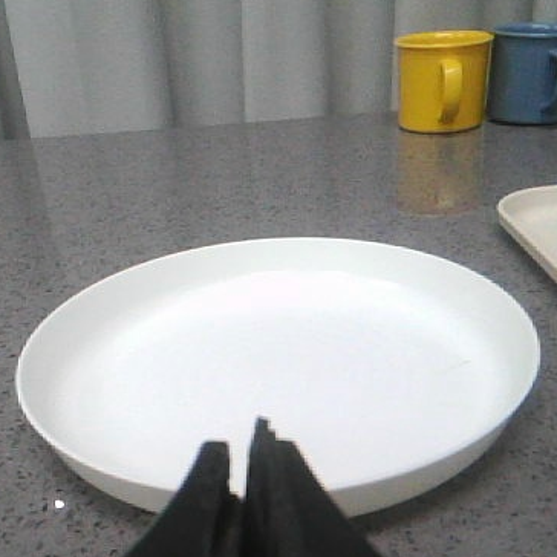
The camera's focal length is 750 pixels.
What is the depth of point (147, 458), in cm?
24.4
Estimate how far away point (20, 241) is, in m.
0.446
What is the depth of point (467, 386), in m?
0.268
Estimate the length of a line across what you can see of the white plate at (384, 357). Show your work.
Physical span ≈ 17.1 cm
Edge pixels: (17, 371), (533, 379)
Apparent span = √((533 - 17)² + (379 - 371)²) = 516 px
